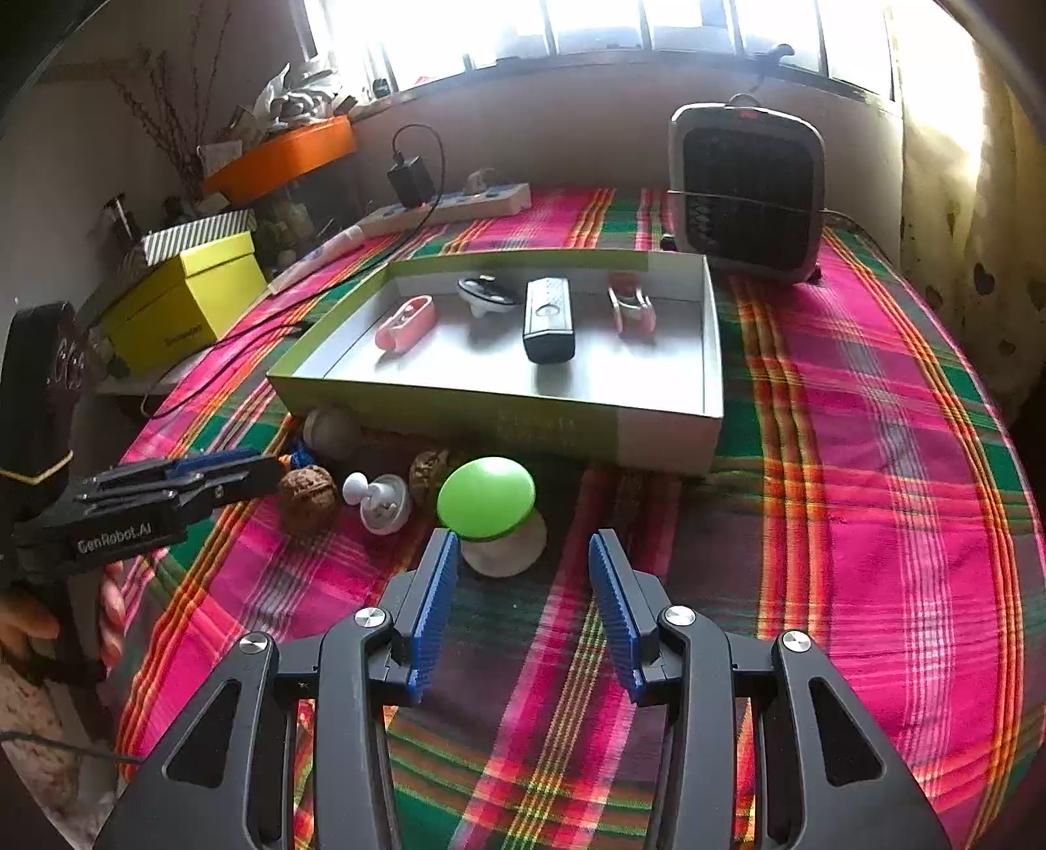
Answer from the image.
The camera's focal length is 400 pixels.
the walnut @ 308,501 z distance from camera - 15.7 cm.
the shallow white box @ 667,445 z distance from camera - 14.1 cm.
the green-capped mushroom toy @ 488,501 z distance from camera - 13.0 cm.
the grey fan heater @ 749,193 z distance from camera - 20.1 cm.
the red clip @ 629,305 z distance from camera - 22.2 cm.
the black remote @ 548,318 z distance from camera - 20.8 cm.
